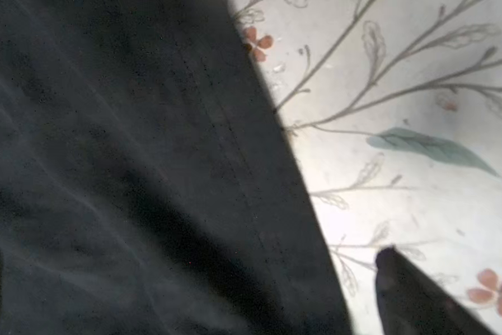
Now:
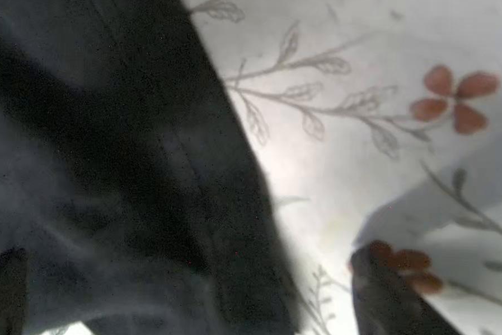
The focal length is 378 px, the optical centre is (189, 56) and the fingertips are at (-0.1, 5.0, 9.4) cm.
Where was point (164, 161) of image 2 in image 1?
[278, 300]
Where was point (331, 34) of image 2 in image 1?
[412, 233]
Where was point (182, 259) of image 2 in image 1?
out of view
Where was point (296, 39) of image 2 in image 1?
[387, 230]
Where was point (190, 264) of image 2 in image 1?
out of view
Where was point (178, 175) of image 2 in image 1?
[289, 313]
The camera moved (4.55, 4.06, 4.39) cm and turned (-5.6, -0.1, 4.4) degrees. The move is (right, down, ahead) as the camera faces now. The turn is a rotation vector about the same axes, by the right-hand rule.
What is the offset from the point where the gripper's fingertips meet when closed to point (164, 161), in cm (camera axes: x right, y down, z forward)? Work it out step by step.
In image 1: (278, 300)
Lens distortion: small
Without the rotation = (278, 300) rotated by (5.6, 0.1, -4.4) degrees = (290, 244)
Parallax in x = 290 - 164 = 126 px
Pixels from centre = 290 - 189 = 101 px
Depth = (focal length * move right - pixels from centre * move ahead) / parallax = (378 * 4.55 - 101 * 4.39) / 126 = (1719.9 - 443.39) / 126 = 1276.51 / 126 = 10.1 cm
Right of the camera: about -0.7 cm
Down from the camera: about 2.6 cm
Offset = (right, down, depth) - fingertips = (-0.7, 2.6, 10.1) - (-0.1, 5.0, 9.4) = (-0.6, -2.4, 0.7) cm
Between the fingers? no
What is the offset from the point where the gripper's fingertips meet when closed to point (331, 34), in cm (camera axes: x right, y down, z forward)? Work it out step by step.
In image 1: (412, 233)
Lens distortion: small, but non-square pixels can throw off triangulation
Depth: about 8.3 cm
Right of the camera = (x - centre x) * depth / focal length = (331 - 189) * 8.3 / 378 = 3.1 cm
Down from the camera = (y - centre y) * depth / focal length = (34 - 56) * 8.3 / 378 = -0.5 cm
Offset = (right, down, depth) - fingertips = (3.1, -0.5, 8.3) - (-0.1, 5.0, 9.4) = (3.2, -5.5, -1.1) cm
Between the fingers? no
